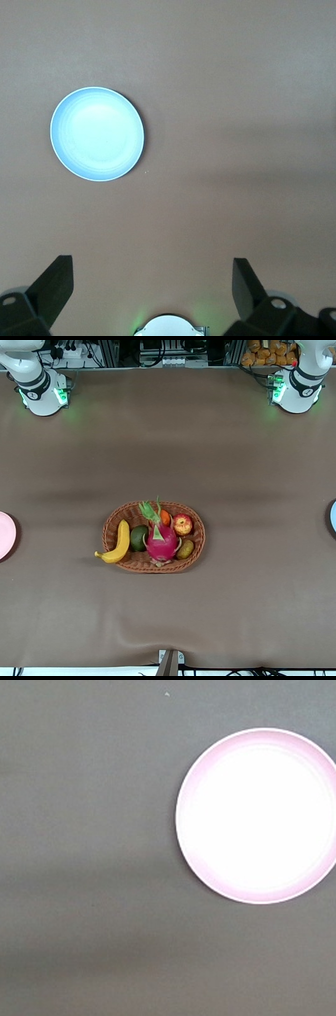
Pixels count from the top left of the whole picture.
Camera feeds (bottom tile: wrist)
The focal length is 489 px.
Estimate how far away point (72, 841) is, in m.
0.58
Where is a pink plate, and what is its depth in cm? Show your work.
Pixel: (263, 815)
Edges: (263, 728), (263, 904)
Size in pixels = 904 − 728 = 176 px
Physical size ≈ 19.9 cm
Distance from the camera = focal length × physical size / size in pixels = 489 × 19.9 / 176 = 55.3 cm
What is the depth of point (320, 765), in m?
0.55
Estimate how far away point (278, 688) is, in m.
0.54
